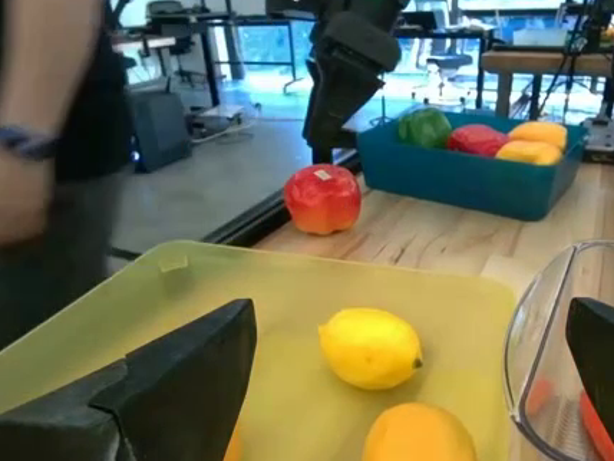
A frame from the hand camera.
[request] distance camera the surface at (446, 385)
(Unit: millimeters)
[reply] Approximately 287 millimeters
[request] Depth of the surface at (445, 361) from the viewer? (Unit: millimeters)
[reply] Approximately 303 millimeters
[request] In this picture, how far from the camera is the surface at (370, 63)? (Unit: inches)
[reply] Approximately 13 inches
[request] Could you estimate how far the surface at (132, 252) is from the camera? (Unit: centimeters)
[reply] Approximately 242 centimeters
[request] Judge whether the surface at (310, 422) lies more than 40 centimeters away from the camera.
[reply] No
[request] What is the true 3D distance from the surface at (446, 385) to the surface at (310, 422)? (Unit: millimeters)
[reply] Approximately 89 millimeters
